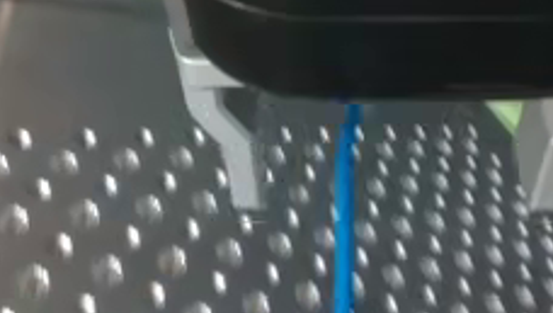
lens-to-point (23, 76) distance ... 9.8 inches
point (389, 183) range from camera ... 11.8 inches
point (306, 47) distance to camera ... 3.4 inches
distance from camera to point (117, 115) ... 10.1 inches
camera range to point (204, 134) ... 10.6 inches
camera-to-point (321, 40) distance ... 3.3 inches
